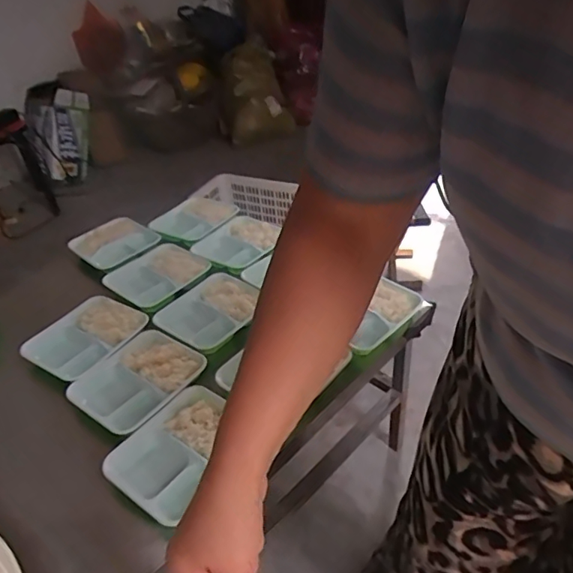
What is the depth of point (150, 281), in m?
1.190
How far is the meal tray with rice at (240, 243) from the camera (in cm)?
129.9
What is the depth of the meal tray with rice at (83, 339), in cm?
105.1
